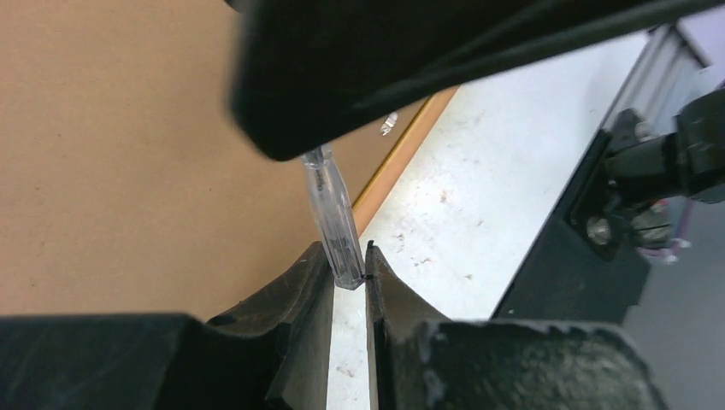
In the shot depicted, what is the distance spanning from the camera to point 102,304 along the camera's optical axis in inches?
8.18

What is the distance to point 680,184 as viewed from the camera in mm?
335

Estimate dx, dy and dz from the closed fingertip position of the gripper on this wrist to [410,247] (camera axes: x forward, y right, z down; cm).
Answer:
(15.1, 4.6, 1.4)

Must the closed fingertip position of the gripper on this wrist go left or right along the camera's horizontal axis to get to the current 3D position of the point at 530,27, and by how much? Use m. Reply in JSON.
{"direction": "right", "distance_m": 0.026}

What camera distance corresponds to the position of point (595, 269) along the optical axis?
0.373 m

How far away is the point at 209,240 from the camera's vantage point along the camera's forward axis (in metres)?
0.236

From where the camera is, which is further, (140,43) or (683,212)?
(683,212)

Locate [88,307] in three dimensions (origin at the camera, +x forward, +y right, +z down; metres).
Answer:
(0.205, -0.153, 0.055)

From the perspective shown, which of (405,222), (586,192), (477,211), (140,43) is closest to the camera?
(140,43)

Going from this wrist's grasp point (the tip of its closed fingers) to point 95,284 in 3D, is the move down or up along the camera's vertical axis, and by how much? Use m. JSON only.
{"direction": "down", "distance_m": 0.026}

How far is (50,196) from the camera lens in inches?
8.21

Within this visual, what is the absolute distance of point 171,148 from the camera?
9.39 inches

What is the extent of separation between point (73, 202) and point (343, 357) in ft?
0.640

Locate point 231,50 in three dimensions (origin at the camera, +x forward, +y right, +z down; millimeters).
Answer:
(267, -94, -116)

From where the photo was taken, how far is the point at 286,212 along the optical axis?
0.260 m

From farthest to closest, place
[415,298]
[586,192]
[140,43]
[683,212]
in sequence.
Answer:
[683,212]
[586,192]
[140,43]
[415,298]

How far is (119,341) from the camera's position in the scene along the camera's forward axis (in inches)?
1.27

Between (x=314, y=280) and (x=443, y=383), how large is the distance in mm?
74

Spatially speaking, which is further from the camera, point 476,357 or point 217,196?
point 217,196

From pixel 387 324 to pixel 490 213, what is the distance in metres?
0.291

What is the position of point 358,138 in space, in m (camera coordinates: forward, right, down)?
(0.293, -0.001, -0.056)

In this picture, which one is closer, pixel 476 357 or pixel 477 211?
pixel 476 357

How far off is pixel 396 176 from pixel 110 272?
7.84 inches

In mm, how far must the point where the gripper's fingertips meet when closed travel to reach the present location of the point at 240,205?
126

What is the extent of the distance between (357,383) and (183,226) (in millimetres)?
159

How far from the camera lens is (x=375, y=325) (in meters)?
0.072

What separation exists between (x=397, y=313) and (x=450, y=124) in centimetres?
29.1
